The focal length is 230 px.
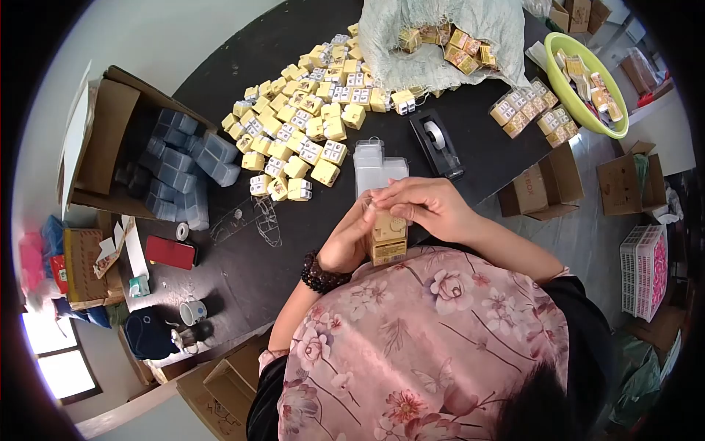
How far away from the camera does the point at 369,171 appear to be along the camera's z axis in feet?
1.38

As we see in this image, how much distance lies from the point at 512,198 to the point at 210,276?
3.871 feet

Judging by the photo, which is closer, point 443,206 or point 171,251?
point 443,206

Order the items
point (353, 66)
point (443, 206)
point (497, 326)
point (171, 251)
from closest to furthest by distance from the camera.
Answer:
1. point (497, 326)
2. point (443, 206)
3. point (353, 66)
4. point (171, 251)

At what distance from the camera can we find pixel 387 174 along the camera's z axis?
0.42 metres

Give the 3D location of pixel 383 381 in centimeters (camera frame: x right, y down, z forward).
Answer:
(2.3, 14.5, 17.2)

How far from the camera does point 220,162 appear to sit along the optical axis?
498 mm

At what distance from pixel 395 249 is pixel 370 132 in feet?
0.99

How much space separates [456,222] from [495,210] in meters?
0.94

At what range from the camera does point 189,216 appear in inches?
20.43

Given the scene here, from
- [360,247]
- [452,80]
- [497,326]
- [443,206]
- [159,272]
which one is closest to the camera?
[497,326]

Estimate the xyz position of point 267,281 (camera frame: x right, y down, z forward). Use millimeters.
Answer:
(-229, 143, 525)

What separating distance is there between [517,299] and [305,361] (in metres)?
0.24

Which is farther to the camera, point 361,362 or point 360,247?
point 360,247

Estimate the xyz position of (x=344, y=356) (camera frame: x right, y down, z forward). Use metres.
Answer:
(-0.014, 0.135, 0.204)

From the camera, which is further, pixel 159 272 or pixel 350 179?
pixel 159 272

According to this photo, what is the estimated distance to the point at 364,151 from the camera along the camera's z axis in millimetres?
420

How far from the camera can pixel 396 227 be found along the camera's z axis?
295 millimetres

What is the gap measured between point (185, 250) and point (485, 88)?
0.94 m

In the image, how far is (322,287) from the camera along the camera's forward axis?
31.0cm

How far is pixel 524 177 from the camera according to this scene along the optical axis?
0.73 metres

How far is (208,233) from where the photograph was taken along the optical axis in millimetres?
568

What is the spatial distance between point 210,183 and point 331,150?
0.41 metres
